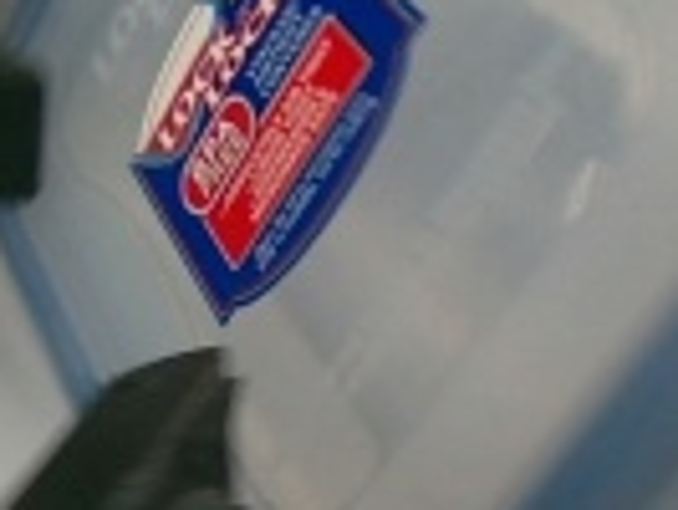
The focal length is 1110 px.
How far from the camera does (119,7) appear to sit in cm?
18.4

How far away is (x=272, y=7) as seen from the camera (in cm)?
15.7

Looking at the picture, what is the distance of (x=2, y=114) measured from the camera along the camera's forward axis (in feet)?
0.46

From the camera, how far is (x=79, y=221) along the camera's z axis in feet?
0.61

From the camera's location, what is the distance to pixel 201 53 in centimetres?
16.9

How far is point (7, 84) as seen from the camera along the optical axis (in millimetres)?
140

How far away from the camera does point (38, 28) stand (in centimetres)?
20.0

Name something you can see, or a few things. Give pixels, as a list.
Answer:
- container (532, 140)
